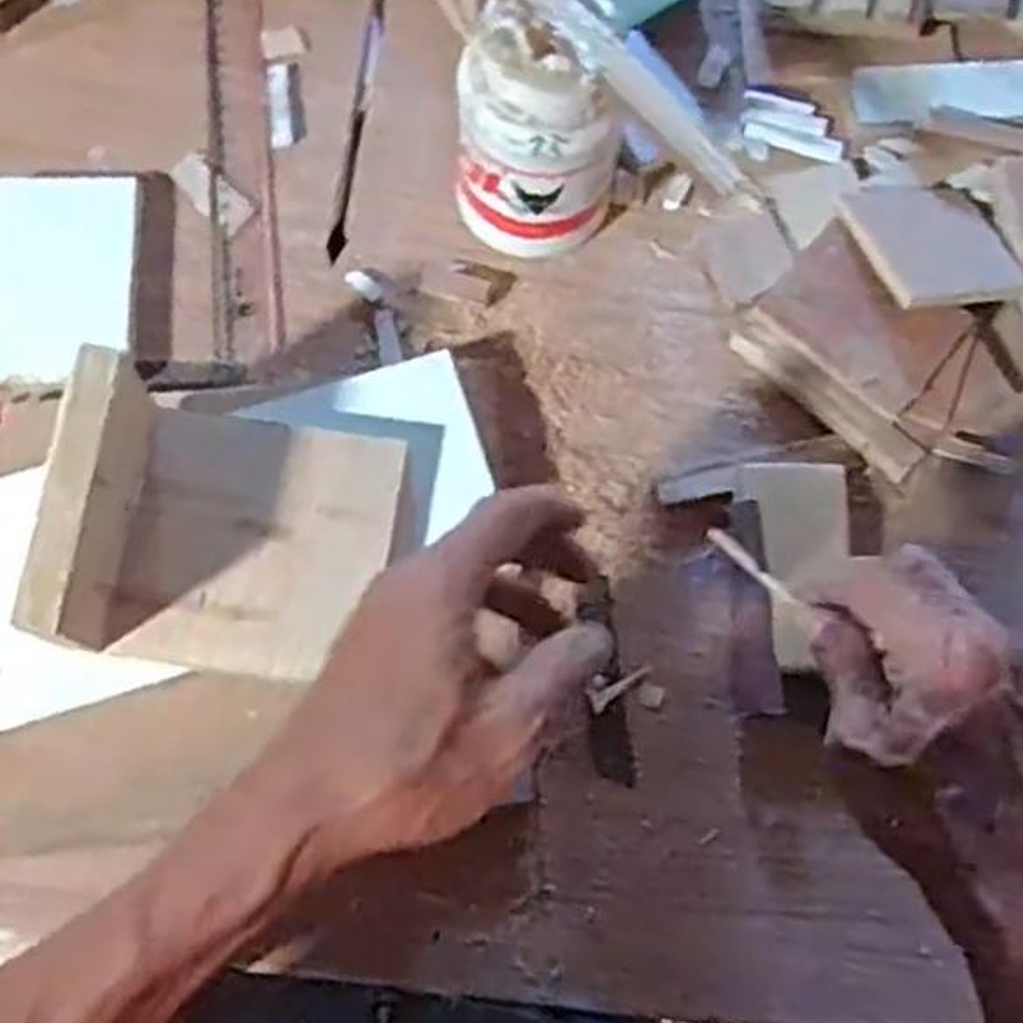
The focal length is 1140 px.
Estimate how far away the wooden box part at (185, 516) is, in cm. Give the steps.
Edge pixels: (45, 463), (392, 554)
True span ≈ 14.5 cm
Span in pixels = √((392 - 45)² + (554 - 463)²) = 359 px
Distance from the camera = focal length × true span / span in pixels = 1140 × 14.5 / 359 = 46.0 cm
